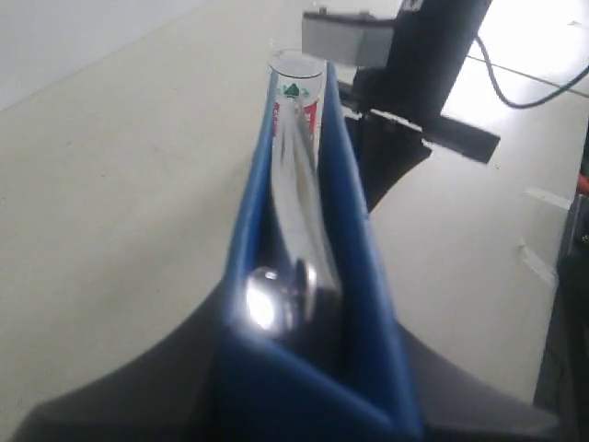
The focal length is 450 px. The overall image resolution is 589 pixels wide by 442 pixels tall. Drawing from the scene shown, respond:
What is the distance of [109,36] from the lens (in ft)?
2.418

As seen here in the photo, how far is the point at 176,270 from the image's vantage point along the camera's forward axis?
0.467m

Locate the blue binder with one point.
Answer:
(363,277)

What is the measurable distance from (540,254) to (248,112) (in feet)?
1.381

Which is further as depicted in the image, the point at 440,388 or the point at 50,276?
the point at 50,276

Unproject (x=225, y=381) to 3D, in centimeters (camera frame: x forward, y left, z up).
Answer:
(6.5, 1.0, -2.6)

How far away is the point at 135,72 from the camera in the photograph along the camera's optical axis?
72.6 centimetres

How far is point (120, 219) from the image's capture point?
0.512 meters

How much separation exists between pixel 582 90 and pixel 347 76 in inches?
15.50

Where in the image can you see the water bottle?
[294, 92]

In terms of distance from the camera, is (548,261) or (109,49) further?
(109,49)

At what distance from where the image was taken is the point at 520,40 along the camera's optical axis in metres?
0.873

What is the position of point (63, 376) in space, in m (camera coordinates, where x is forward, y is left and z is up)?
(0.389, 0.194, -0.149)

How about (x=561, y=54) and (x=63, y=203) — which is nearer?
(x=63, y=203)

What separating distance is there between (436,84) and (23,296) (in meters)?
0.416

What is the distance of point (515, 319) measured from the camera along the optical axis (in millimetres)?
451

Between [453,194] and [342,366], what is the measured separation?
21.06 inches

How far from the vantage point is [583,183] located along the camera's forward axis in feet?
1.995

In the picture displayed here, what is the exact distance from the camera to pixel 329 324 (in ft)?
0.289
